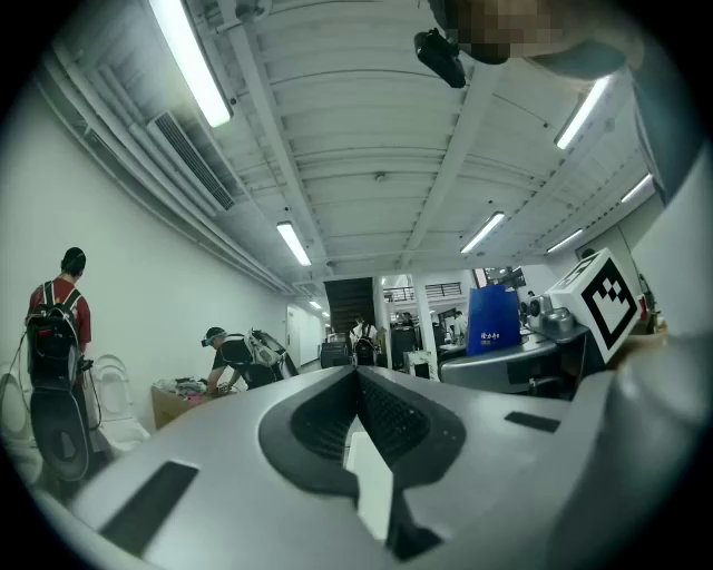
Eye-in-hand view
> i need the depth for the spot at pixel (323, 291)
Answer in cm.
495 cm.
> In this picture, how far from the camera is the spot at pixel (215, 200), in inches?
59 in.
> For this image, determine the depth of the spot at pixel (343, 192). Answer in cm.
201 cm.
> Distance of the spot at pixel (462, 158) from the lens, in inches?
53 in.
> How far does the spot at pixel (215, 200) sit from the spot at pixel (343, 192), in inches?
61 in.
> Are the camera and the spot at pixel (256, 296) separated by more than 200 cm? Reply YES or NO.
YES.
